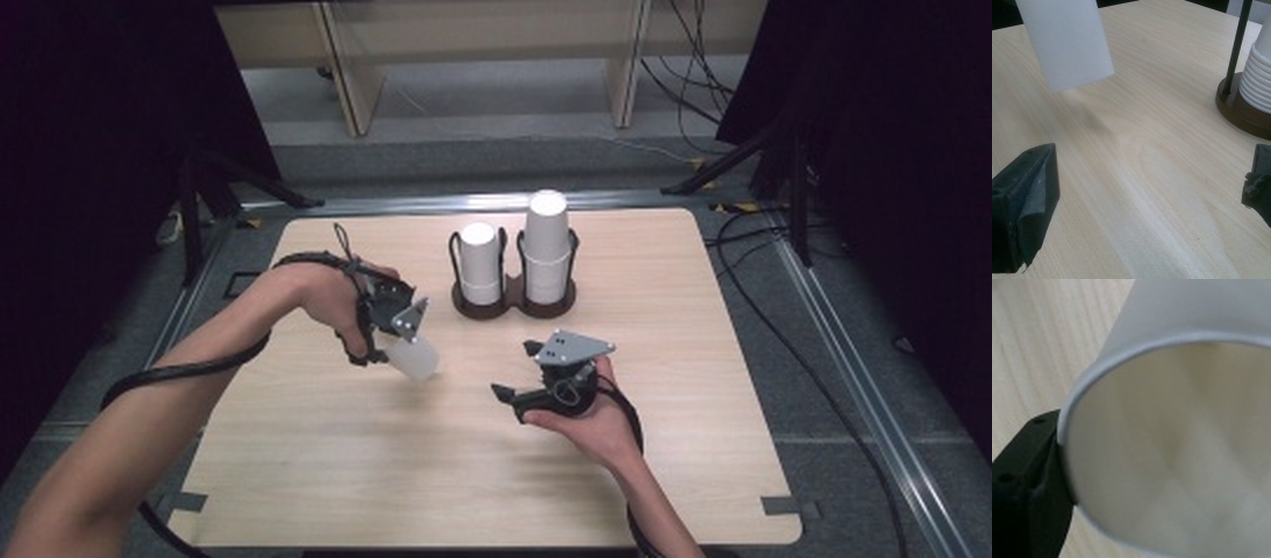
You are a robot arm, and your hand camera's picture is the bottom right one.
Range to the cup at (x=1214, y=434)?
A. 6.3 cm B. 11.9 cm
B. 11.9 cm
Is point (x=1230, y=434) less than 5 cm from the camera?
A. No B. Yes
A. No
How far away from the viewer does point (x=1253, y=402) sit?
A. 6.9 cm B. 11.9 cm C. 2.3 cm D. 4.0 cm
B. 11.9 cm
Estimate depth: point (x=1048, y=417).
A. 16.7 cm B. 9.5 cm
B. 9.5 cm
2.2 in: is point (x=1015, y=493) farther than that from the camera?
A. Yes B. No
A. Yes
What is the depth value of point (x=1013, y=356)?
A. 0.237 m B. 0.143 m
A. 0.237 m
